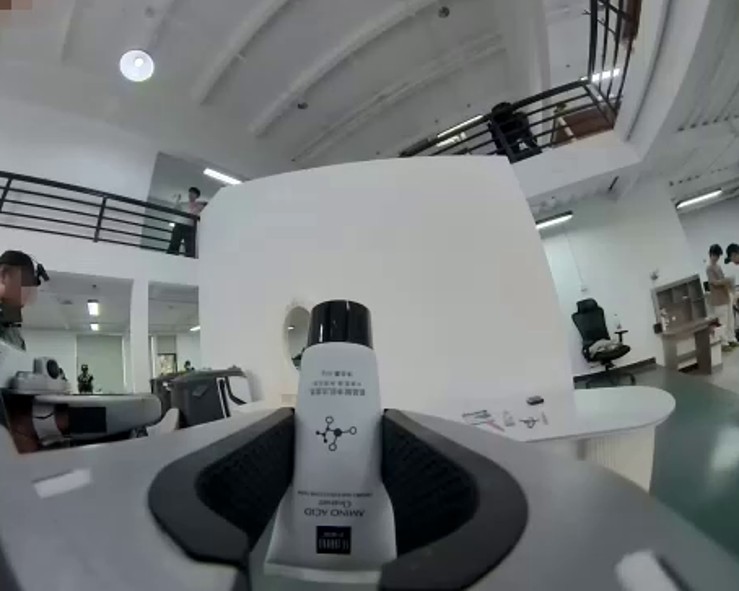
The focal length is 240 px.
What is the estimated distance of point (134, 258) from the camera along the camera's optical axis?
8.483 feet

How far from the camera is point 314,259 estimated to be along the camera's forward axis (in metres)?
1.925

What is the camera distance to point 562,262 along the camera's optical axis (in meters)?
3.216

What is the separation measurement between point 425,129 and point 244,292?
558.9 cm

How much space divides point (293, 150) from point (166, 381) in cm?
594.1

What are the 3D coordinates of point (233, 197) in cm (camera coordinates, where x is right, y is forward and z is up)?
(-177.7, 283.9, 131.3)

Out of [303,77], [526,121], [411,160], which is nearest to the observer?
[411,160]

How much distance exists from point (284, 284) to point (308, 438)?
215.7 centimetres

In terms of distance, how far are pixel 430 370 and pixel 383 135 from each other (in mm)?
5867

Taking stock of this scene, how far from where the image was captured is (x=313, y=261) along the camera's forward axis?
192.9 centimetres

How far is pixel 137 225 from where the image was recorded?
2.731 m

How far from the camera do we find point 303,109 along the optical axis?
4.451 m

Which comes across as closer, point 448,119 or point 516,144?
point 516,144

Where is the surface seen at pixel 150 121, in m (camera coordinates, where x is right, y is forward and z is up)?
(-4.017, 2.981, 3.352)

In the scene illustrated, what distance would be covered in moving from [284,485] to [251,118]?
6.461 meters

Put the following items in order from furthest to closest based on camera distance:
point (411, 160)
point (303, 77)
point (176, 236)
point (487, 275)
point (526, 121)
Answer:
point (303, 77) → point (176, 236) → point (526, 121) → point (411, 160) → point (487, 275)

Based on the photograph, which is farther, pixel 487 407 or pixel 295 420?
pixel 487 407

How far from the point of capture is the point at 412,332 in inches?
57.15

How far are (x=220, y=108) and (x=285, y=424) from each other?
6.428 m

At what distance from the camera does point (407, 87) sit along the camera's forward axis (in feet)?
13.646

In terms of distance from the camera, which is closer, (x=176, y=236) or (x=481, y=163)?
(x=481, y=163)

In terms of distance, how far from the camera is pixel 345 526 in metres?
0.069

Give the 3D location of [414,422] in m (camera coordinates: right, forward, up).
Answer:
(0.017, 0.085, -0.047)
